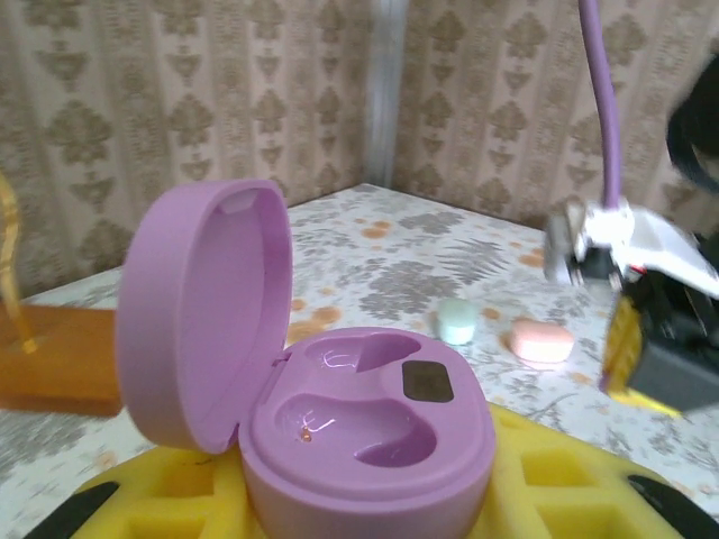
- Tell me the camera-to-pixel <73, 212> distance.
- 50.0 centimeters from the camera.
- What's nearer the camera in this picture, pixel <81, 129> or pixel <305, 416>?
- That would be pixel <305, 416>.
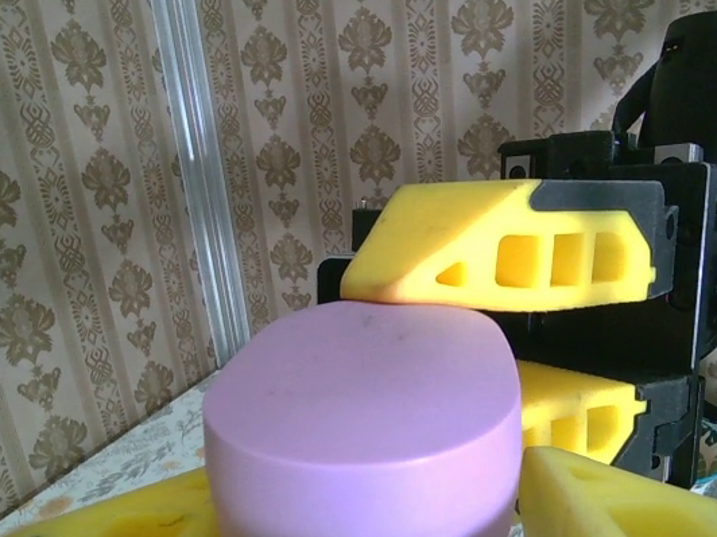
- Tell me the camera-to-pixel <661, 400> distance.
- 11.5 centimeters from the camera.
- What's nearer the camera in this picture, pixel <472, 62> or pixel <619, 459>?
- That would be pixel <619, 459>.
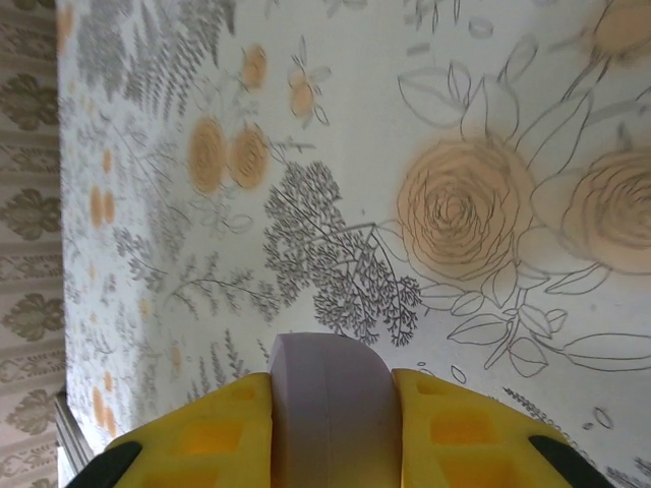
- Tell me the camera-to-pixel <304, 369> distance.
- 8.0 centimeters from the camera.
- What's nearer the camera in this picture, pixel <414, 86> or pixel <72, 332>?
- That would be pixel <414, 86>.
